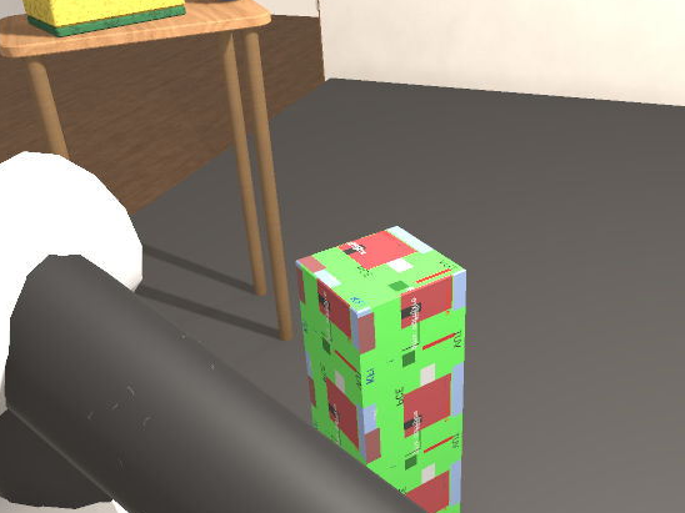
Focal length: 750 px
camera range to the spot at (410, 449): 42.4 centimeters
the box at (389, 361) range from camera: 38.4 centimeters
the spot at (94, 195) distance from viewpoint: 35.1 centimeters
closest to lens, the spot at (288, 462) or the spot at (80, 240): the spot at (288, 462)
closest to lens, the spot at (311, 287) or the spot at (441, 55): the spot at (311, 287)
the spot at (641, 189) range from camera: 94.6 centimeters
